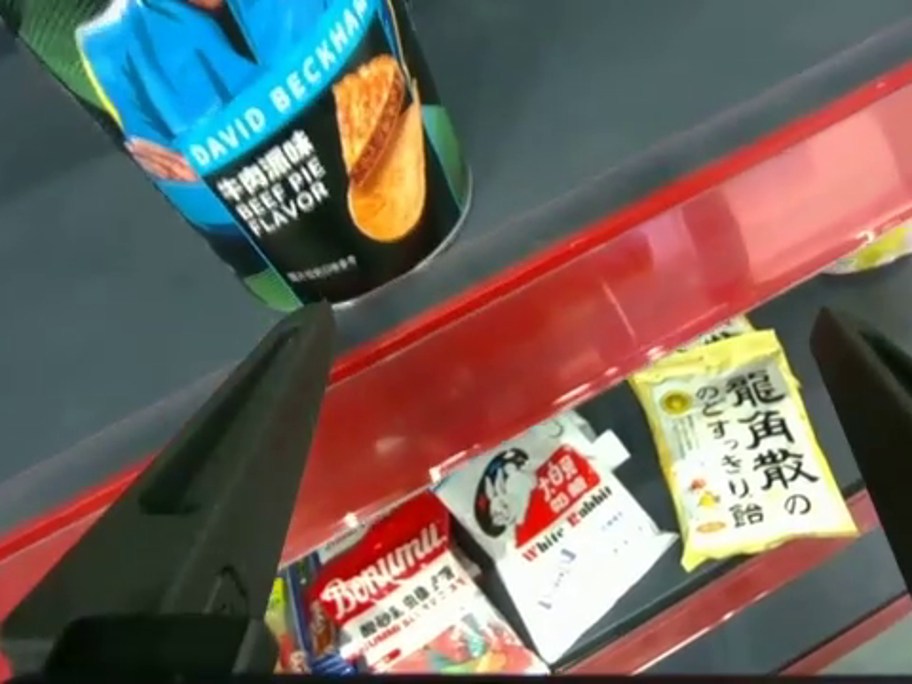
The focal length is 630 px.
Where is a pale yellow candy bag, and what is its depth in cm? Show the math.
Position in the image: (741, 466)
Edges: (662, 470), (811, 425)
Size in the image = sqrt((811 - 662)**2 + (470 - 425)**2) = 156 px
True size ~ 12.8 cm
Depth = focal length * true size / size in the image = 630 * 12.8 / 156 = 51.7 cm
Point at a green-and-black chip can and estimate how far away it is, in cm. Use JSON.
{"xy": [285, 132], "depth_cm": 11.3}
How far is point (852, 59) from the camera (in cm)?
15.6
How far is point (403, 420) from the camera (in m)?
0.15
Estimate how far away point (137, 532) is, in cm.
7.5
